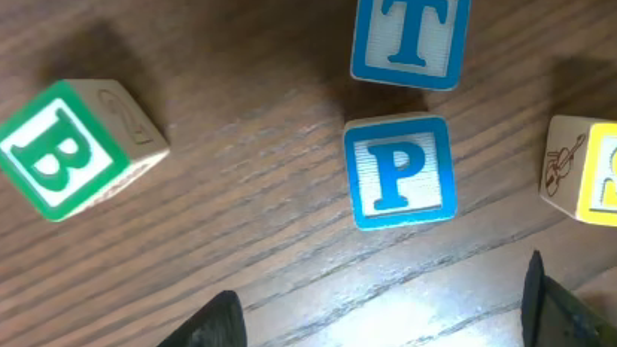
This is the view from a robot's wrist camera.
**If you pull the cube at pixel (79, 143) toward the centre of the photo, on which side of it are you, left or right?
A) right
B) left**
A)

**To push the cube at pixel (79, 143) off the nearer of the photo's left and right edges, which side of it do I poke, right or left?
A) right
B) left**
A)

